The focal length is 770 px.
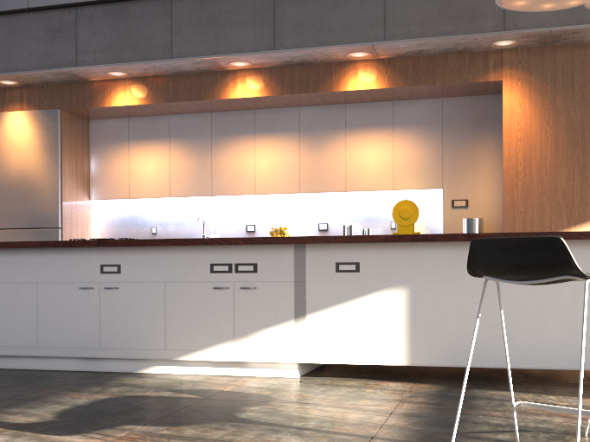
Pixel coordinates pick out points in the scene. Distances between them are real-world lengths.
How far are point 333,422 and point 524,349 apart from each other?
1.71m

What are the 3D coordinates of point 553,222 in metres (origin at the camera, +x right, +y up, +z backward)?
(2.28, -0.02, -6.77)

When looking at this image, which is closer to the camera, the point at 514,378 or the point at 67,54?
the point at 514,378

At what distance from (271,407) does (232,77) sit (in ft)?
14.4

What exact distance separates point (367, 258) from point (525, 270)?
2.81m

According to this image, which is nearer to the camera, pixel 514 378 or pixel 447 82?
pixel 514 378

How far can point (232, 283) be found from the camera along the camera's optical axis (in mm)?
5297

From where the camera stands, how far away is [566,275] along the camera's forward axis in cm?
221

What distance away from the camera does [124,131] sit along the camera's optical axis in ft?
28.0

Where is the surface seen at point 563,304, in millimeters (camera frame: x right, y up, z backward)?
(1668, -521, -4722)

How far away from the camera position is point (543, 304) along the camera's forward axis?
475 cm

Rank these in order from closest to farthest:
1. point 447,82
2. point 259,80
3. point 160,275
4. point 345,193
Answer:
point 160,275, point 447,82, point 259,80, point 345,193

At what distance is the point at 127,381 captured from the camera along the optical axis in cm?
508

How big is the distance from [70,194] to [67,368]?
118 inches

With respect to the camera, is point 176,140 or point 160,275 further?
point 176,140

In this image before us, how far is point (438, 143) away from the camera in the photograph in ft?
25.0

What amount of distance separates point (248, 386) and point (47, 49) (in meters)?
4.48

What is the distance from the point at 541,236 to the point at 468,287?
273 centimetres

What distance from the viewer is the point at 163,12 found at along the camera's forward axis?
7353 mm

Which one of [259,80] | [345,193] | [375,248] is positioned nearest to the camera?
[375,248]

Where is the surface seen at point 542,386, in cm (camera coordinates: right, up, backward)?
(155, -103, -473)

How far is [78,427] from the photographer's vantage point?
11.6ft

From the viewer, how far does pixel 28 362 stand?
5746 millimetres
